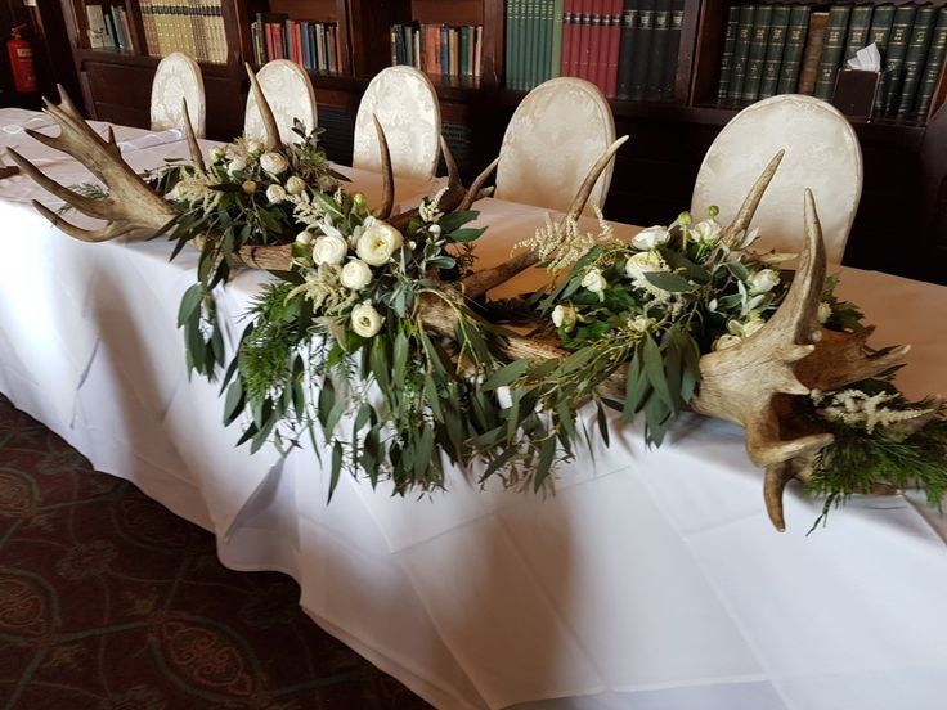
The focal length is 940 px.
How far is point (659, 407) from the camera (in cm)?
152.7
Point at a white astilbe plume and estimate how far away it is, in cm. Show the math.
Position in the image: (862, 409)
Opposite edges: (812, 400), (929, 413)
Size in pixels = sqrt((929 - 812)^2 + (413 - 400)^2) = 118 px
Real size: about 18.5 cm
Depth = focal length * real size / size in pixels = 940 * 18.5 / 118 = 147.4 cm
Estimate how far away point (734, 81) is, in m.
3.220
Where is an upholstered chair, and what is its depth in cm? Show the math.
Position in the image: (797, 171)
Opposite edges: (704, 157), (861, 184)
Size in pixels = sqrt((861 - 704)^2 + (184 - 157)^2) = 159 px
Real size: about 38.8 cm
Depth = focal length * real size / size in pixels = 940 * 38.8 / 159 = 229.4 cm
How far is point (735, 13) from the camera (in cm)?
312.1
